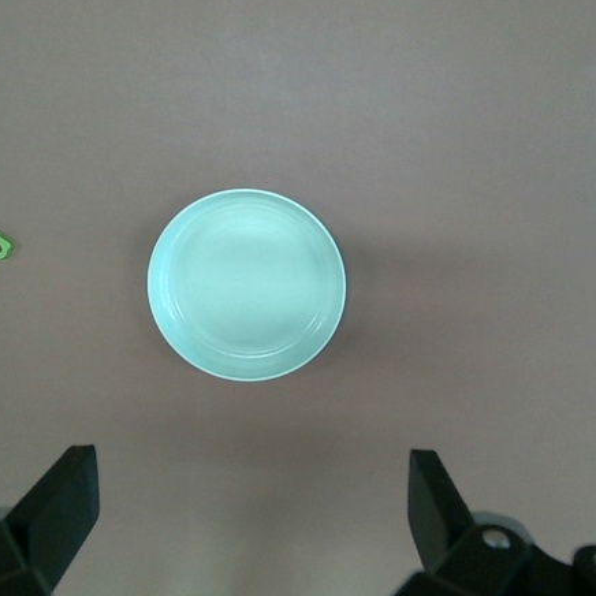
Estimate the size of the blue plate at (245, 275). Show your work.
Real size ≈ 19.8 cm
Opposite edges: (148, 285), (345, 285)
Size in pixels = 345 - 148 = 197 px
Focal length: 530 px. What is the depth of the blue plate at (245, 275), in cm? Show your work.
Distance from the camera = focal length × real size / size in pixels = 530 × 19.8 / 197 = 53.3 cm
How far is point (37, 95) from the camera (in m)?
0.519
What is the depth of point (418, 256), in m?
0.546
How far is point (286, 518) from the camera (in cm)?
61.2
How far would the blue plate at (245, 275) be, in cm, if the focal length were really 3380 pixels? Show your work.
Distance from the camera = focal length × real size / size in pixels = 3380 × 19.8 / 197 = 339.7 cm
